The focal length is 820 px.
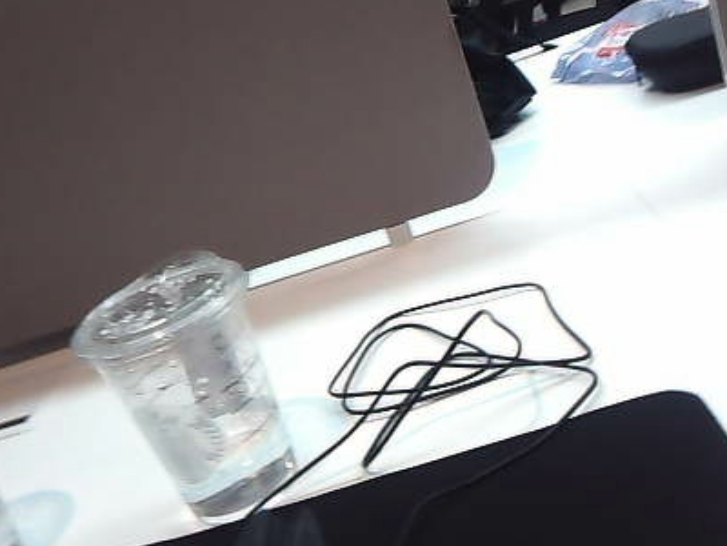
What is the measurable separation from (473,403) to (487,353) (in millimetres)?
47

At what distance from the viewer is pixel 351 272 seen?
0.724 metres

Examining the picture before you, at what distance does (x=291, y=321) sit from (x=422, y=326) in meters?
0.135

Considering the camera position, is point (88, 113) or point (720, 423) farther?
point (88, 113)

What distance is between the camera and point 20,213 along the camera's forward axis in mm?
731

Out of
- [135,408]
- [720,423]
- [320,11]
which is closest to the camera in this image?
[720,423]

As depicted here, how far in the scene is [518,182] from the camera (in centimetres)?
77.7

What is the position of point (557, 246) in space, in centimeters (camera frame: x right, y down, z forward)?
(14.6, -2.0, 62.2)

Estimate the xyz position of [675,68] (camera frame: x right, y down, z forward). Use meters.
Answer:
(0.323, -0.212, 0.847)

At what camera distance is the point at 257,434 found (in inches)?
17.56

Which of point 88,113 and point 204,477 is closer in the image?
point 204,477

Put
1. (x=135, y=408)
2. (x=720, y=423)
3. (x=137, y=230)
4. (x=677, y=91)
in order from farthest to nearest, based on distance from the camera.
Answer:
(x=677, y=91) → (x=137, y=230) → (x=135, y=408) → (x=720, y=423)

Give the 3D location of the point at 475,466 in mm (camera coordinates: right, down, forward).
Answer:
(55, 95, 416)

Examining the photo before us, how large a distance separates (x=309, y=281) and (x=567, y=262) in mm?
246

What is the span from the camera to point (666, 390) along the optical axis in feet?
1.368

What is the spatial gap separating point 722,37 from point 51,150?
0.564m

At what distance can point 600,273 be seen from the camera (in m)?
0.559

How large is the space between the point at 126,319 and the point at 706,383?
0.967 ft

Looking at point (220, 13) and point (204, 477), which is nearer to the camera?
point (204, 477)

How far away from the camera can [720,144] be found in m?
0.690

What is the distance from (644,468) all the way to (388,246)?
406mm

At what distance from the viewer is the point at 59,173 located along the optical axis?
2.340ft

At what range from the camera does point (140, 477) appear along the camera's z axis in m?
0.532
